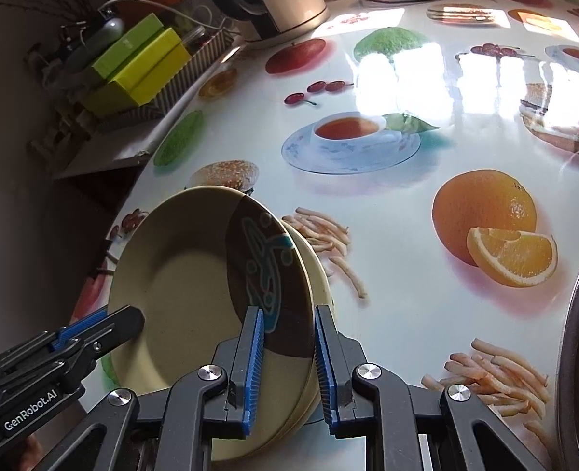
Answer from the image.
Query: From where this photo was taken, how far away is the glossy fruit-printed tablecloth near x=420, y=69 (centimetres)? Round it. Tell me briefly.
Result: Roughly 22cm from the viewpoint.
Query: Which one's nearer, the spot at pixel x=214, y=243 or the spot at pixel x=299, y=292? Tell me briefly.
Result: The closer one is the spot at pixel x=299, y=292.
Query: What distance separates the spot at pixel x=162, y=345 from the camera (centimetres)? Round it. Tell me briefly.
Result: Roughly 15cm.
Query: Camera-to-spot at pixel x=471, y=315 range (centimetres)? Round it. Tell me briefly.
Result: 12cm or so.
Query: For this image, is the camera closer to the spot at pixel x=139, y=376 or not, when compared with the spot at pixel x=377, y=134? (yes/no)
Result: yes
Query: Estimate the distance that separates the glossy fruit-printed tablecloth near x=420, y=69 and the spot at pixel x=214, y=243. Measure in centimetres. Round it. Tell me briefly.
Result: About 23cm, straight-line.
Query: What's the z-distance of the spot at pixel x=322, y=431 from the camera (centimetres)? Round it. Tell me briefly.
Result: Roughly 12cm.
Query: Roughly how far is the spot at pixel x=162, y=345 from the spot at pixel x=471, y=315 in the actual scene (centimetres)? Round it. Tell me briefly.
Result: They're about 17cm apart.
